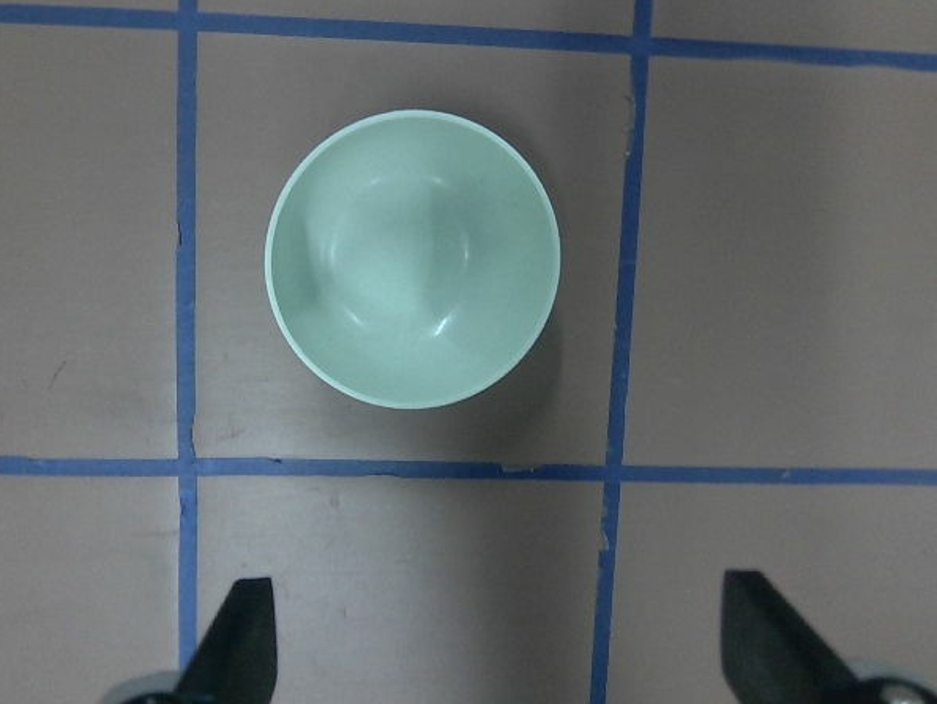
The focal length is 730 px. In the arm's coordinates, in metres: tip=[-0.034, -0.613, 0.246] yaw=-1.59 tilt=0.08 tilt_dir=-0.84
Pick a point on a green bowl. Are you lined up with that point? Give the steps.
Green bowl: at (412, 258)
Where the gripper would land: (435, 405)
Gap right in the image ≈ -0.012 m
Gap up in the image ≈ 0.082 m
Image right, in the arm's axes = (cos(yaw), sin(yaw)) = (cos(-1.59), sin(-1.59)) = (-0.019, -1.000)
Image up, in the arm's axes = (-sin(yaw), cos(yaw)) = (1.000, -0.019)
Move = gap right · image right + gap up · image up = -0.012 · (-0.019, -1.000) + 0.082 · (1.000, -0.019) = (0.082, 0.010) m
New position = tip + move = (-0.034, -0.613) + (0.082, 0.010) = (0.048, -0.603) m
Distance to move = √(0.082² + 0.010²) = 0.083 m
Lined up (within 0.02 m)? 0.083 ≥ 0.02, so no
